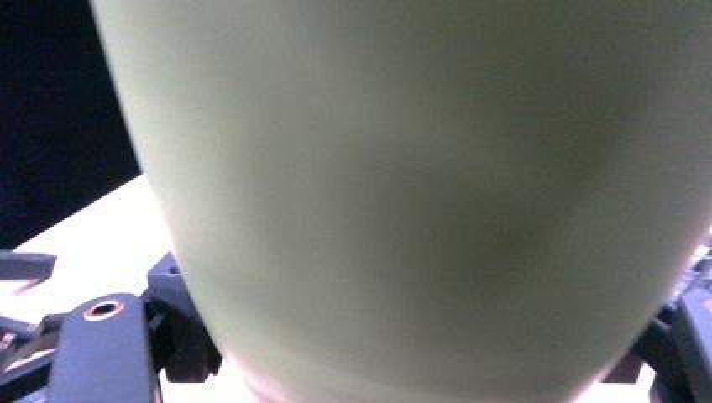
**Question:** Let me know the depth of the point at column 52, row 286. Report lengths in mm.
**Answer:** 340 millimetres, roughly.

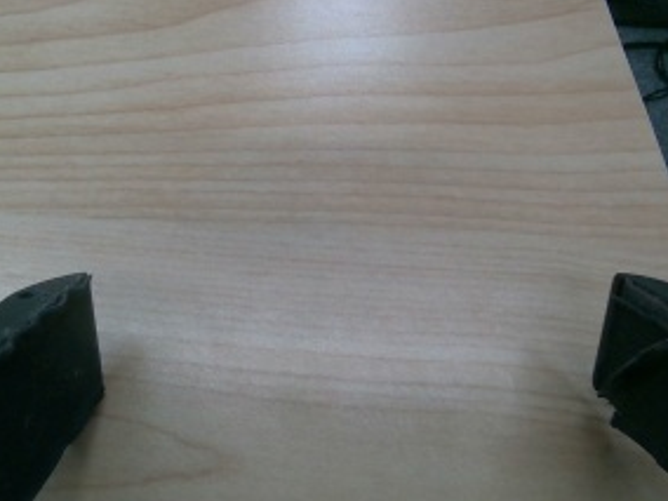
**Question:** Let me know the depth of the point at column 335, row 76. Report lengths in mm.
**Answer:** 139 millimetres, roughly.

